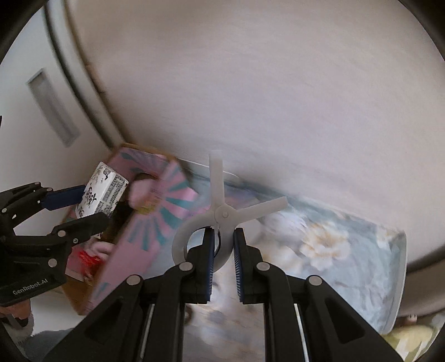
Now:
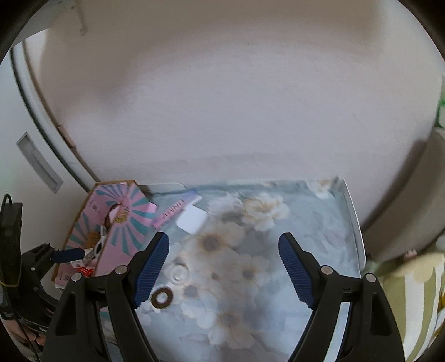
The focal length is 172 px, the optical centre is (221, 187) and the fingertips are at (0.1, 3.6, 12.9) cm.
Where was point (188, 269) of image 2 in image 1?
[221, 291]
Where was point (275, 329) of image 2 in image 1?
out of view
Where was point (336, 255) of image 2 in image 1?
[370, 313]
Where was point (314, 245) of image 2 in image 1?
[359, 298]
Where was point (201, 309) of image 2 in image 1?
[223, 338]
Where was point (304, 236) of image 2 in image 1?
[354, 286]
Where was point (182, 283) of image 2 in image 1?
[209, 307]
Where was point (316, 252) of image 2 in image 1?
[357, 307]
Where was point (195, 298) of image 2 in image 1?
[219, 326]
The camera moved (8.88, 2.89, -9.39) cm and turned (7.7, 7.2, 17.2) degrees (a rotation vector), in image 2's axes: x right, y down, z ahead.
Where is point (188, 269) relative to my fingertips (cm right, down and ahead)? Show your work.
Match in image 1: (221, 291)
Lens distortion: too large to triangulate
Depth ≈ 30.8 cm
Right of the camera ≈ -6.5 cm
Down from the camera ≈ 16.2 cm
Offset = (right, down, depth) - fingertips = (-6.5, 16.2, 30.8) - (0.1, 3.6, 12.9) = (-6.6, 12.6, 17.9) cm
Between the fingers? no
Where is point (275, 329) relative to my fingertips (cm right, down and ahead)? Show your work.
Match in image 1: out of view, so can't triangulate
Depth ≈ 20.7 cm
Right of the camera ≈ 9.3 cm
Down from the camera ≈ 24.4 cm
Offset = (right, down, depth) - fingertips = (9.3, 24.4, 20.7) - (0.1, 3.6, 12.9) = (9.2, 20.8, 7.8) cm
Between the fingers? no
